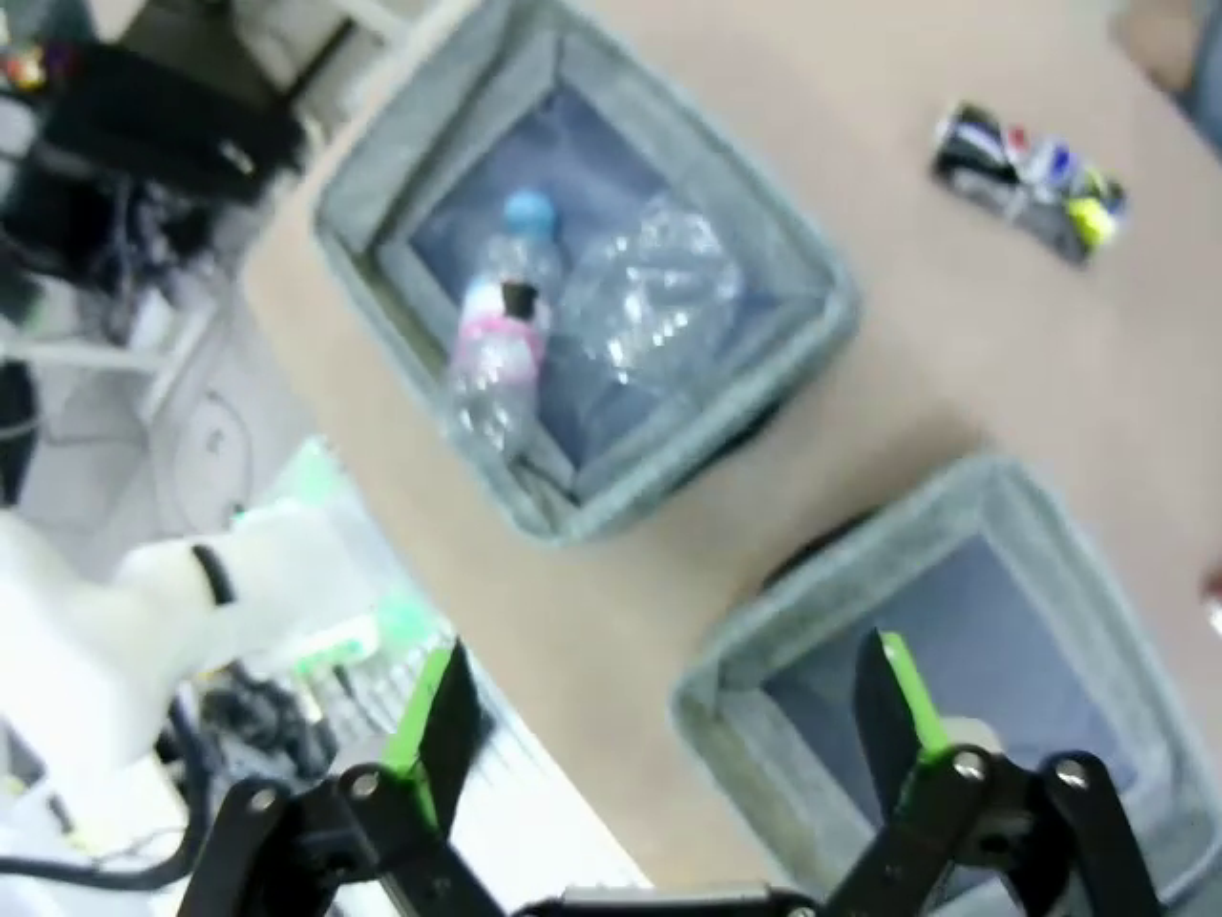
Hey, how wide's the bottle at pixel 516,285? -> 0.048 meters
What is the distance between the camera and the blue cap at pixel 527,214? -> 0.406 meters
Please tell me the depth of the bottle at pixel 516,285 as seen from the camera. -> 0.365 meters
